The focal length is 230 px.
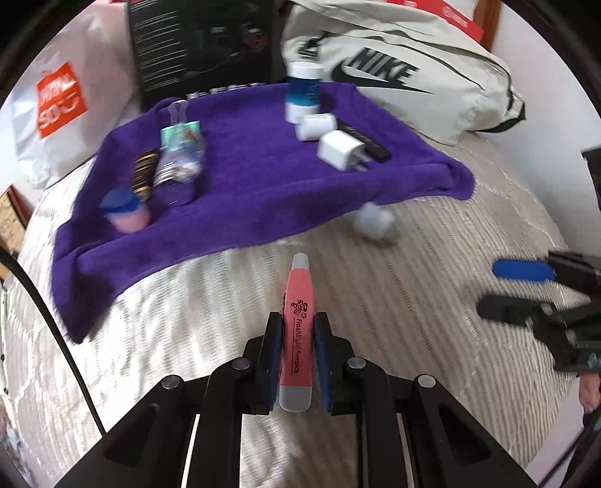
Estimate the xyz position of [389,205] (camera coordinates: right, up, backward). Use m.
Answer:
(0.078, 0.046, -0.179)

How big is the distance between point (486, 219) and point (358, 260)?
176mm

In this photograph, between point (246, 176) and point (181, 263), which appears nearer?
point (181, 263)

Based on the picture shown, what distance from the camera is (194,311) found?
0.128 meters

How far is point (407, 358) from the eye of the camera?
0.391 ft

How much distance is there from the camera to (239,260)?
14.7 cm

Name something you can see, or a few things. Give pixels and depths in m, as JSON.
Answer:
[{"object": "purple towel", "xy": [262, 169], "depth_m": 0.185}, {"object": "pink flashlight earpick", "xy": [296, 330], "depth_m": 0.108}]

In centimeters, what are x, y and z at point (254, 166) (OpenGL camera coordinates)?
(-3.7, 8.2, -18.7)

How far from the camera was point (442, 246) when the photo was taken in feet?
0.536

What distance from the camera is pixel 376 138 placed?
0.224 meters

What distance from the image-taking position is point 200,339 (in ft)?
0.393

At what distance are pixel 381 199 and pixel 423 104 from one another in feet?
0.660

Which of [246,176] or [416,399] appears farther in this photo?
[246,176]

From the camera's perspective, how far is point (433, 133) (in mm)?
252

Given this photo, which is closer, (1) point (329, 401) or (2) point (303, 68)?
(1) point (329, 401)

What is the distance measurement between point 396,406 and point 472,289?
13.5cm

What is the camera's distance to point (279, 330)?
0.103 metres

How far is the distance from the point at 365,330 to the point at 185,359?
107mm
